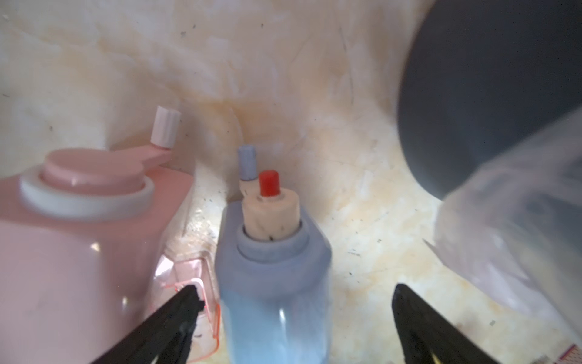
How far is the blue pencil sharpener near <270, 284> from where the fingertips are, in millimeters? My estimate: 24 millimeters.
